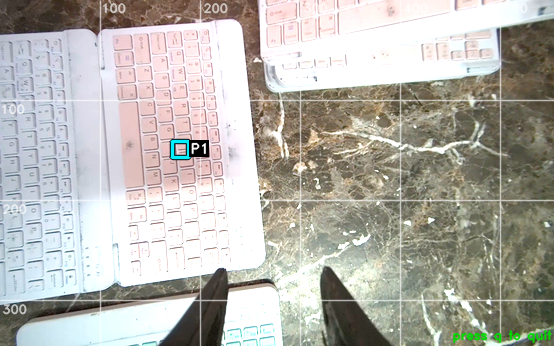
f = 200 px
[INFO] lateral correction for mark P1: left
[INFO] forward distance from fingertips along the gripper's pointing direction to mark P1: 13 cm
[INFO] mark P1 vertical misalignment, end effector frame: up: 1 cm
